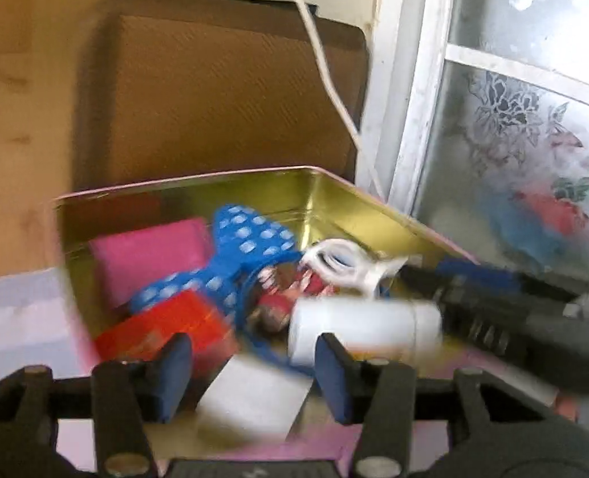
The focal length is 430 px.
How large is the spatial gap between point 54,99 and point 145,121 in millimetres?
90

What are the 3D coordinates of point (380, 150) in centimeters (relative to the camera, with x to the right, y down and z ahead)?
(12.2, -12.5, 58.3)

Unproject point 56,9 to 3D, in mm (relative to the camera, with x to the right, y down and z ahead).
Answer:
(-195, -197, 279)

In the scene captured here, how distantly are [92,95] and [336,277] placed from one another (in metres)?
0.262

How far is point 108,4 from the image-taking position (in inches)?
11.90

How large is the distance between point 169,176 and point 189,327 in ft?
0.700

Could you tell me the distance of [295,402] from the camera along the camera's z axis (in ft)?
0.745

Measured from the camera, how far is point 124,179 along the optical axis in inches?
15.28

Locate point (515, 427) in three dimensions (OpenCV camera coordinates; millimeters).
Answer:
(42, 35, 66)

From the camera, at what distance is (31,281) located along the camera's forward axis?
0.345 metres

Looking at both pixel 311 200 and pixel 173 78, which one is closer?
pixel 173 78

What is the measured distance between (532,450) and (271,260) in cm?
29.5

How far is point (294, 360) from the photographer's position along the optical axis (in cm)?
27.3

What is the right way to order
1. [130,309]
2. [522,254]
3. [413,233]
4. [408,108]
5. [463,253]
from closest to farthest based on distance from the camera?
[130,309]
[463,253]
[413,233]
[522,254]
[408,108]

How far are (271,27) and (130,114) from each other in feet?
0.565

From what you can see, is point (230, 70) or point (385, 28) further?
point (385, 28)

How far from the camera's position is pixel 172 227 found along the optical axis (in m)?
0.354

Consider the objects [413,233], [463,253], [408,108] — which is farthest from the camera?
[408,108]

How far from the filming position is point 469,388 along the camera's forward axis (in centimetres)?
8.8

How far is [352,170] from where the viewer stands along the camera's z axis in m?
0.591

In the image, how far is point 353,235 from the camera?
1.545ft

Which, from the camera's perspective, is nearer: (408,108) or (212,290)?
(212,290)

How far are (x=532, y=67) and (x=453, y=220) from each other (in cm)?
23.9
